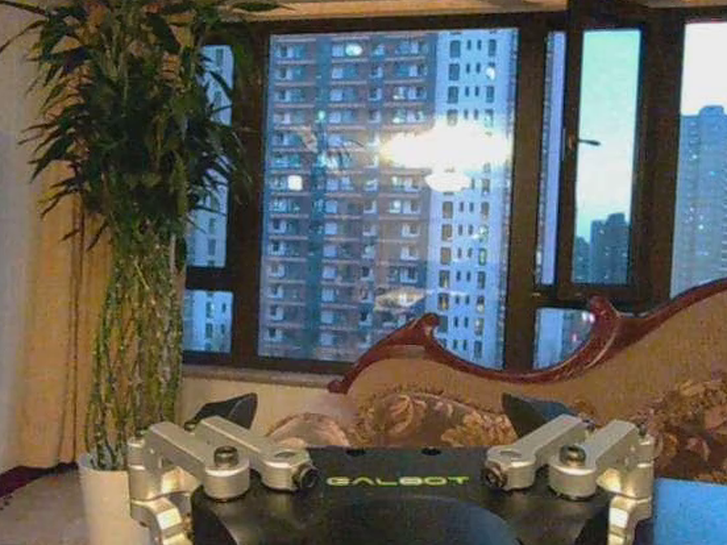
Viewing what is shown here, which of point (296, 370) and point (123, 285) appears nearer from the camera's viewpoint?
point (123, 285)

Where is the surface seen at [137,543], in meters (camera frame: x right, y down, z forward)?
(-0.749, 0.899, 1.682)

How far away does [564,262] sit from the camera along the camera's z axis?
220.6 centimetres

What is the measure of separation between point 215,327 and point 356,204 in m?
0.940

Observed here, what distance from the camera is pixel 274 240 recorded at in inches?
101.29

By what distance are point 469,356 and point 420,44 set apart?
149.9 cm

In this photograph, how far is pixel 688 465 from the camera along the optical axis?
1.335 meters

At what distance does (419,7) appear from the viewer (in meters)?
2.381

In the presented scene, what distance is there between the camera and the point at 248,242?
2.584 metres

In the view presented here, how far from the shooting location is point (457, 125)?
8.115 ft

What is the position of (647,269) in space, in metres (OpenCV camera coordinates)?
(1.268, -0.015, 2.329)

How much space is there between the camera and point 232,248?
102.08 inches

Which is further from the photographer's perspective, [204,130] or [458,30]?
[458,30]

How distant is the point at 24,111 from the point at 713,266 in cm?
303.3

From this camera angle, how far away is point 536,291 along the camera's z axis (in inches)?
95.33

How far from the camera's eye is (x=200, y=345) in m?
2.621

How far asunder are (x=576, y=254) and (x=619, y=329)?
743 mm

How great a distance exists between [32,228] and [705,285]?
2530 mm

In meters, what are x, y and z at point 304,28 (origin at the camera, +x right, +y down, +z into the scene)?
(-0.284, -1.184, 2.525)

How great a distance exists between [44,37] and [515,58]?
1939 mm

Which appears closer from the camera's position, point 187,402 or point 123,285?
point 123,285
